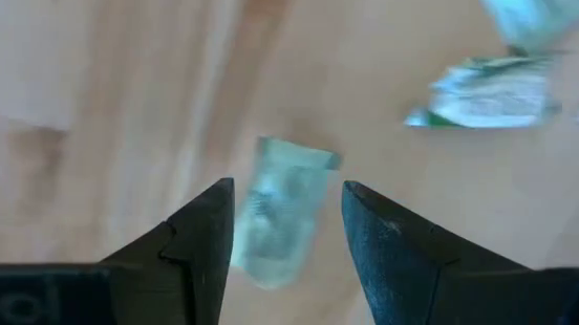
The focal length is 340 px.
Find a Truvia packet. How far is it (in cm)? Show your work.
Location: (492, 90)
Opposite edges: (479, 57), (481, 127)
Apparent size = √((481 - 479)² + (127 - 57)²) = 70 px
True size ≈ 2.5 cm
Distance from the camera = focal length · true size / apparent size = 340 · 2.5 / 70 = 12.1 cm
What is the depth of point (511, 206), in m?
0.151
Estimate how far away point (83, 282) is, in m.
0.035
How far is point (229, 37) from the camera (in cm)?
10.8
